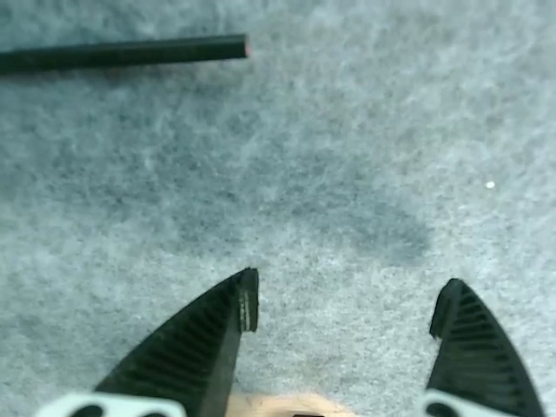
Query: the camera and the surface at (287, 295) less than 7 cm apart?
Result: Nope.
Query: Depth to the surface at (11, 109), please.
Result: 10.7 cm.
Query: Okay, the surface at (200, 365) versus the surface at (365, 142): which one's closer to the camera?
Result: The surface at (200, 365).
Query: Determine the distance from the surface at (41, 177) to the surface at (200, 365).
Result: 7.5 cm.
